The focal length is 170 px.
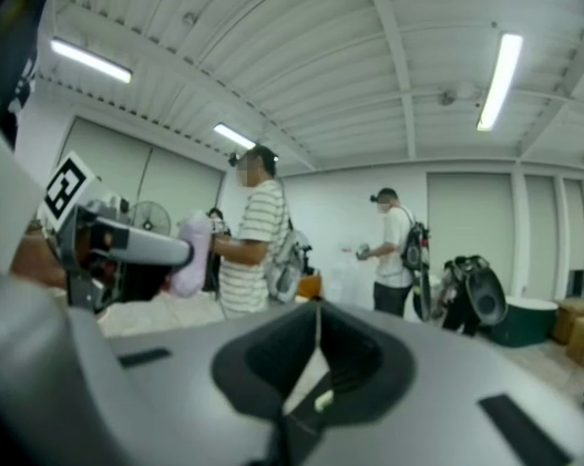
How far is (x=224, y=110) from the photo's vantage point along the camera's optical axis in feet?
6.930

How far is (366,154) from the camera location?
2696mm

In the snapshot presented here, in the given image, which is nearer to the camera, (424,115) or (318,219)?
(424,115)

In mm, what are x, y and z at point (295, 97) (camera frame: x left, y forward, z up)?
(10, 1729, 1694)

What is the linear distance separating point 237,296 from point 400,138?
2.906 meters

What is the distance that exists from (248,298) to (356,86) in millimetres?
2187

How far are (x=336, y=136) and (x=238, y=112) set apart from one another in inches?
61.16

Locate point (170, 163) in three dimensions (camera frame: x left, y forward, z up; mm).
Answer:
(2738, 3164, 1469)

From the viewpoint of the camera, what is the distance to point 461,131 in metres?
1.339

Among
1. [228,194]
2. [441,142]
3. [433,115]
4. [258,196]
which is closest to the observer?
[258,196]

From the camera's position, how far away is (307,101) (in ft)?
5.757

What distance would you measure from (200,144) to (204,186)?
991 millimetres

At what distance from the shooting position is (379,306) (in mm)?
1283

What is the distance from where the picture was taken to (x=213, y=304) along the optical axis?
98.63 inches

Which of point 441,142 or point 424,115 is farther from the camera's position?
point 441,142

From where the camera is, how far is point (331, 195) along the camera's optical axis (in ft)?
10.781

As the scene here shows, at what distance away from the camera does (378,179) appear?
2709 millimetres
